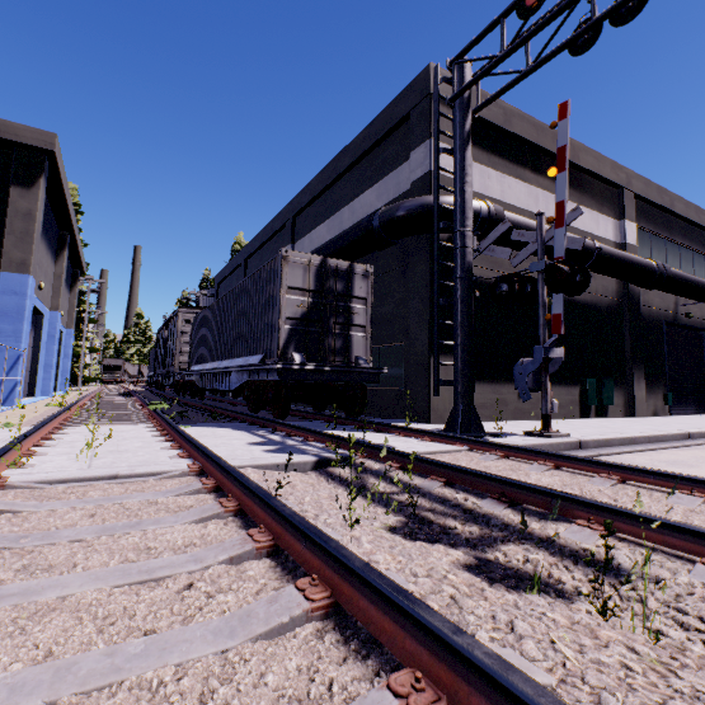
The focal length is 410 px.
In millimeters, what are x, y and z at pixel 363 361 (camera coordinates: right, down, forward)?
(269, 197, 9951)

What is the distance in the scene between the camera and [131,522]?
3.09 m

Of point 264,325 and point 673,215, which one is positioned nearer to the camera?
point 264,325

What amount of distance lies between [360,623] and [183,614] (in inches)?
33.3

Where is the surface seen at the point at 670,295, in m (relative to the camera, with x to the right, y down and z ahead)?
(15.35, -2.81, 19.92)

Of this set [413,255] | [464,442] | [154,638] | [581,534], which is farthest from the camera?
[413,255]

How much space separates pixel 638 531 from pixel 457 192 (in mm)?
8035

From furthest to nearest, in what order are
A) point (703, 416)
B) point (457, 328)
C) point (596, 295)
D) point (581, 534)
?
point (703, 416) → point (596, 295) → point (457, 328) → point (581, 534)

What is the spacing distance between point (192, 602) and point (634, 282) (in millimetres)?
19156

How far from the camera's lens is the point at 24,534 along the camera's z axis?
9.17 ft

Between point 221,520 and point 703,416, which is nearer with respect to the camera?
point 221,520

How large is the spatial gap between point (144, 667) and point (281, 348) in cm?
777

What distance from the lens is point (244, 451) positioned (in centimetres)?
604

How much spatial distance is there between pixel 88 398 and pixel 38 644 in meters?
19.3

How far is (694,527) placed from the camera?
2.85 metres

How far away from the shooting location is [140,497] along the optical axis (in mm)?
3742

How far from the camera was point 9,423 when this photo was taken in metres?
8.58

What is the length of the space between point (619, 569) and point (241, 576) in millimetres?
2414

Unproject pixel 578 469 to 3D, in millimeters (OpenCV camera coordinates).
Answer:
(3003, 1542, 5532)

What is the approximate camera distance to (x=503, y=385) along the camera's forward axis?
13.4m

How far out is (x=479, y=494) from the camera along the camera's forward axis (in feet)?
13.9

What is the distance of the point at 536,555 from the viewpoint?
2999mm

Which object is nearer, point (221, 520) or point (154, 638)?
point (154, 638)
